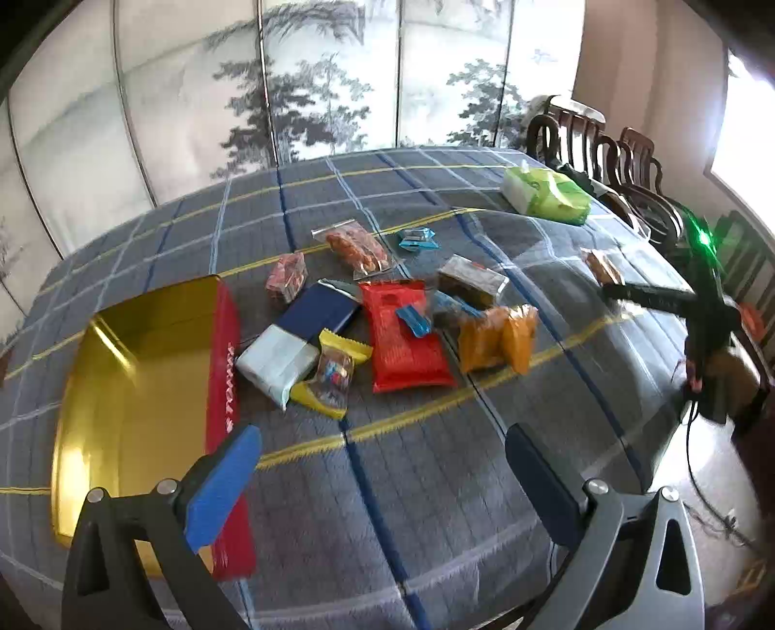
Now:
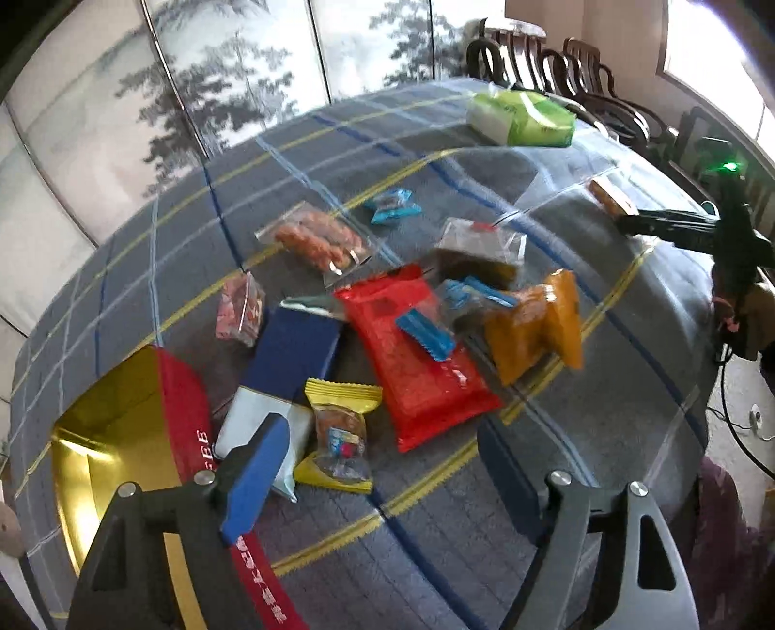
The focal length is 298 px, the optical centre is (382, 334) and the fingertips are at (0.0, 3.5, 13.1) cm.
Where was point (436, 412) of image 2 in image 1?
[406, 374]
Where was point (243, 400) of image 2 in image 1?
[272, 333]
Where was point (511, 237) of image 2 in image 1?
[497, 276]
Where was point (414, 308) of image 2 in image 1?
[411, 305]
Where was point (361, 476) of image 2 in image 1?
[339, 405]
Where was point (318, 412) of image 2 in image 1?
[324, 350]
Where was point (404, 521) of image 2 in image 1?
[360, 448]
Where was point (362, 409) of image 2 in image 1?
[355, 356]
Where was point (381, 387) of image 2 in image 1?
[372, 348]
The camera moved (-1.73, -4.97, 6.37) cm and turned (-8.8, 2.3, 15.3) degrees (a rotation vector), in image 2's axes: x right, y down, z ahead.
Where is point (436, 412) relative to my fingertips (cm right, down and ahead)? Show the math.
In image 1: (406, 374)
Lens distortion: small
Without the rotation = (406, 374) rotated by (8.8, -2.3, -15.3) degrees = (398, 322)
Shift in y = 322 - 412 = -90 px
Pixels from centre = 322 - 334 = -12 px
Depth = (focal length * move down - pixels from centre * move ahead) / shift = (298 * (-4.97) - (-12) * 6.37) / (-90) = (-1481.06 - (-76.44)) / (-90) = -1404.62 / (-90) = 15.6 cm
Right of the camera = (x - centre x) * depth / focal length = (436 - 382) * 15.6 / 298 = 2.8 cm
Down from the camera = (y - centre y) * depth / focal length = (412 - 334) * 15.6 / 298 = 4.1 cm
From the fingertips = (right, down, depth) - fingertips = (2.8, 4.1, 15.6) - (0.0, 3.5, 13.1) = (2.8, 0.6, 2.5) cm
Would closing now pinch that exact spot? no
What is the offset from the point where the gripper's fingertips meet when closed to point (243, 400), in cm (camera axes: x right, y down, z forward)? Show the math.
In image 1: (272, 333)
Lens distortion: small
Without the rotation = (272, 333) rotated by (8.8, -2.3, -15.3) degrees = (255, 319)
Shift in y = 319 - 400 = -81 px
Pixels from centre = 319 - 334 = -15 px
Depth = (focal length * move down - pixels from centre * move ahead) / shift = (298 * (-4.97) - (-15) * 6.37) / (-81) = (-1481.06 - (-95.55)) / (-81) = -1385.51 / (-81) = 17.1 cm
Right of the camera ~ -8.8 cm
Down from the camera ~ 4.1 cm
From the fingertips = (right, down, depth) - fingertips = (-8.8, 4.1, 17.1) - (0.0, 3.5, 13.1) = (-8.8, 0.6, 4.0) cm
Would closing now pinch that exact spot? no
